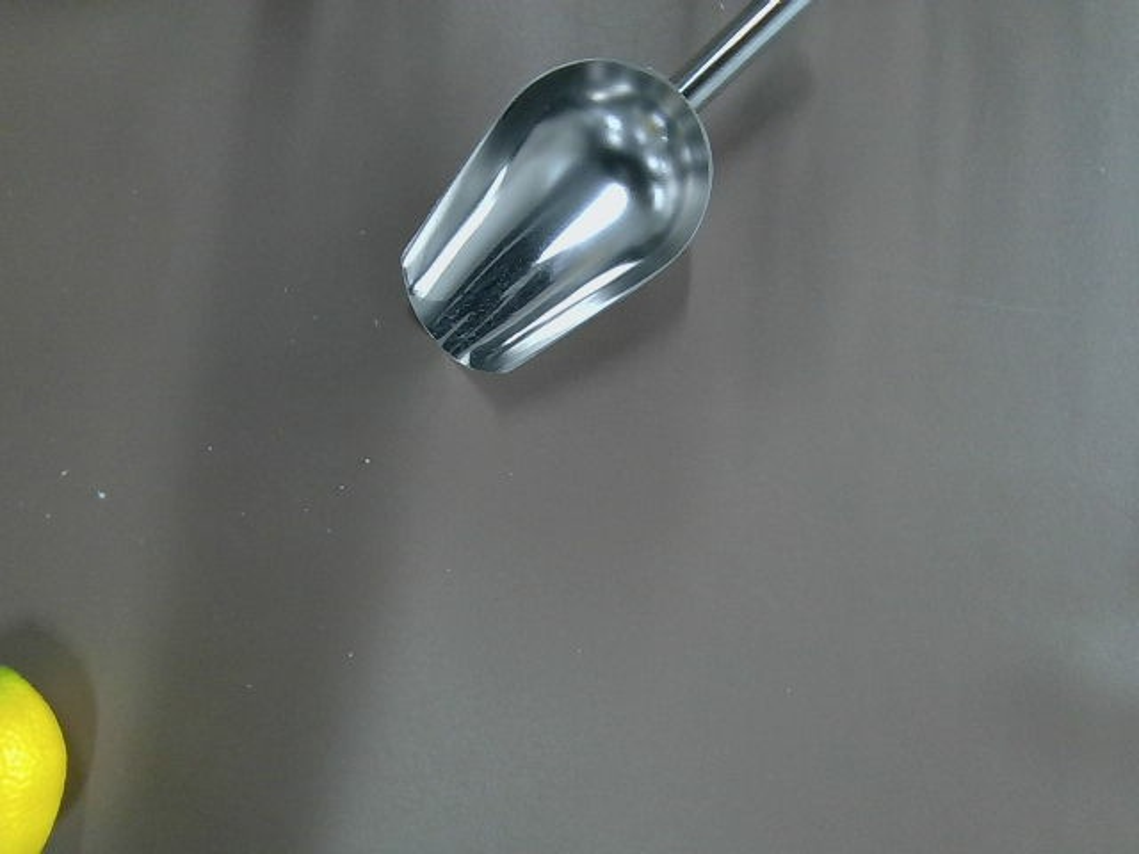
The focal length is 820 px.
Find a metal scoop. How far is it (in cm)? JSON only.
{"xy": [552, 223], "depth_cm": 35.8}
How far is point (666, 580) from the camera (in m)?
0.38
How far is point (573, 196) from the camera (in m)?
0.36
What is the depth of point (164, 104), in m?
0.38
